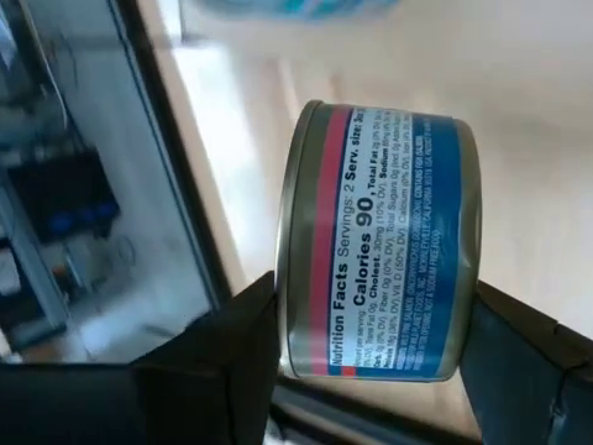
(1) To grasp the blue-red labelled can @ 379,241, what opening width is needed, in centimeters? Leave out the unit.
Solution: 4.5
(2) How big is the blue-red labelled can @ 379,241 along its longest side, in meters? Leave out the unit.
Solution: 0.071
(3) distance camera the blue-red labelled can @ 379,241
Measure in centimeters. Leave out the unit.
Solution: 9.0
